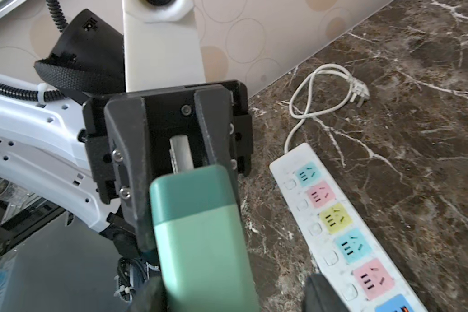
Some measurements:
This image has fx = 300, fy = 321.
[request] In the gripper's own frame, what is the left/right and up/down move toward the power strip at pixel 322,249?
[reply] 4.4 inches to the right, 9.0 inches down
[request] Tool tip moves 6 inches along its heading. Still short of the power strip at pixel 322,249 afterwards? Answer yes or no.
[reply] yes
